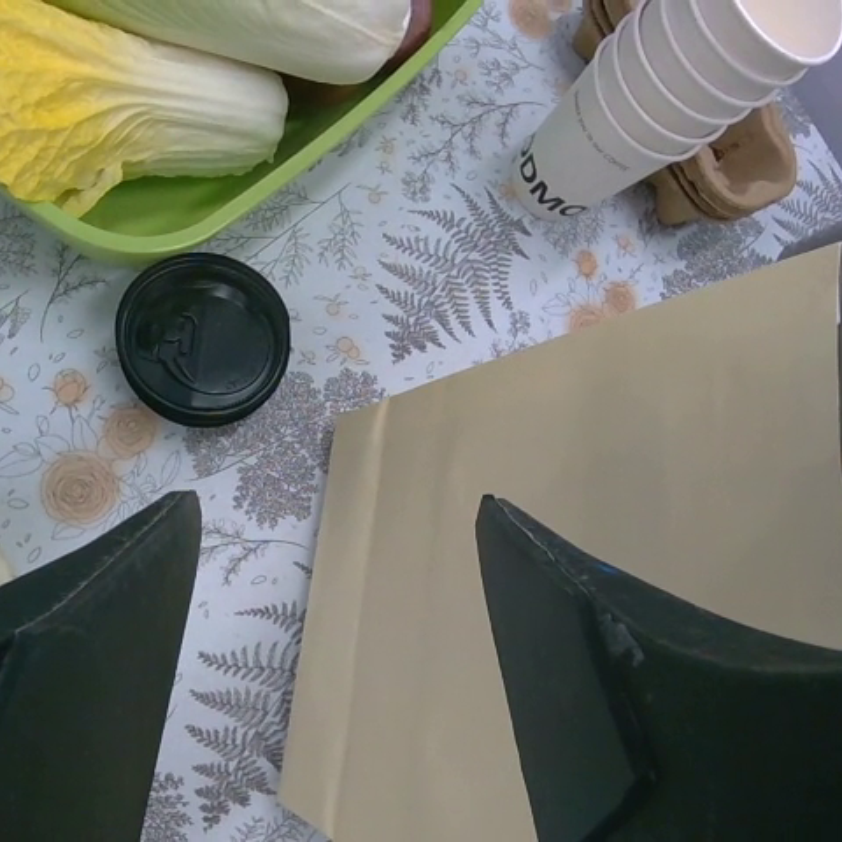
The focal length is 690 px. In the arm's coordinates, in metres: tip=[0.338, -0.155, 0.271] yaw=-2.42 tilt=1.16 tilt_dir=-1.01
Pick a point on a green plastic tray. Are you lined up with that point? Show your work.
Green plastic tray: pixel (149, 220)
Going straight down, the gripper lands at: (182, 566)
Error right in the picture: about -0.033 m
Error up in the picture: about 0.199 m
Picture right, in the arm's axes = (cos(yaw), sin(yaw)) = (cos(-2.42), sin(-2.42)) = (-0.751, -0.661)
Picture up, in the arm's axes = (-sin(yaw), cos(yaw)) = (0.661, -0.751)
Move = error right * picture right + error up * picture up = -0.033 * (-0.751, -0.661) + 0.199 * (0.661, -0.751) = (0.156, -0.128) m
New position = tip + move = (0.338, -0.155) + (0.156, -0.128) = (0.494, -0.283) m
Distance to move = sqrt(0.156^2 + (-0.128)^2) = 0.202 m
Lined up (within 0.02 m)? 0.202 >= 0.02, so no
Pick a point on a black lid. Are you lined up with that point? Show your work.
Black lid: pixel (204, 328)
Going straight down, the gripper lands at: (182, 566)
Error right in the picture: about 0.000 m
Error up in the picture: about 0.126 m
Picture right, in the arm's axes = (cos(yaw), sin(yaw)) = (cos(-2.42), sin(-2.42)) = (-0.751, -0.661)
Picture up, in the arm's axes = (-sin(yaw), cos(yaw)) = (0.661, -0.751)
Move = error right * picture right + error up * picture up = 0.000 * (-0.751, -0.661) + 0.126 * (0.661, -0.751) = (0.083, -0.095) m
New position = tip + move = (0.338, -0.155) + (0.083, -0.095) = (0.421, -0.250) m
Distance to move = sqrt(0.083^2 + (-0.095)^2) = 0.126 m
Lined up (within 0.02 m)? 0.126 >= 0.02, so no
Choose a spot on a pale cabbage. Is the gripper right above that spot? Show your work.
Pale cabbage: pixel (55, 106)
Going straight down, the gripper lands at: (182, 566)
Error right in the picture: about -0.081 m
Error up in the picture: about 0.185 m
Picture right, in the arm's axes = (cos(yaw), sin(yaw)) = (cos(-2.42), sin(-2.42)) = (-0.751, -0.661)
Picture up, in the arm's axes = (-sin(yaw), cos(yaw)) = (0.661, -0.751)
Move = error right * picture right + error up * picture up = -0.081 * (-0.751, -0.661) + 0.185 * (0.661, -0.751) = (0.183, -0.085) m
New position = tip + move = (0.338, -0.155) + (0.183, -0.085) = (0.521, -0.240) m
Distance to move = sqrt(0.183^2 + (-0.085)^2) = 0.202 m
Lined up (within 0.02 m)? 0.202 >= 0.02, so no
